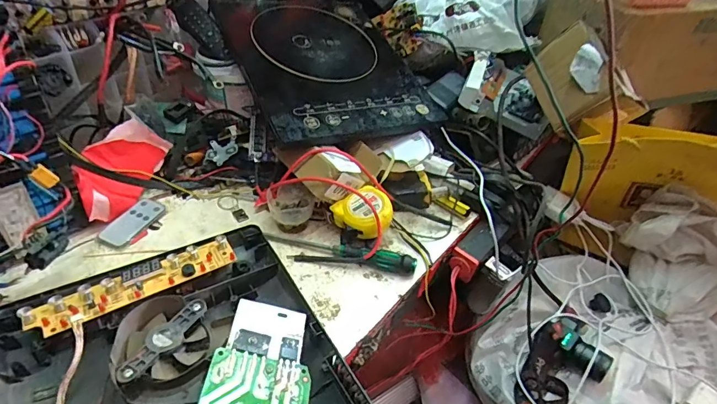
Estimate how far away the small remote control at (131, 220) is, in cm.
58.4
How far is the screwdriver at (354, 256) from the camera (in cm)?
55.4
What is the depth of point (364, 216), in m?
0.548
